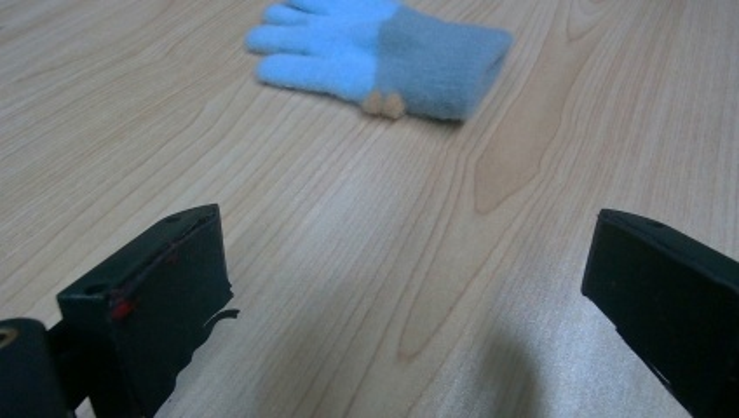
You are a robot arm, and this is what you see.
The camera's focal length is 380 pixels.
Could you work out the distance between the surface at (631, 202) and the surface at (358, 342) in centimetres?
Roughly 11.2cm.
Tell me how far into the scene the surface at (358, 342) sits, measured from the camera. I need it in centimetres.
Roughly 11.2cm.
camera to the surface at (631, 202) distance pls
I need it in centimetres.
Roughly 13.9cm.
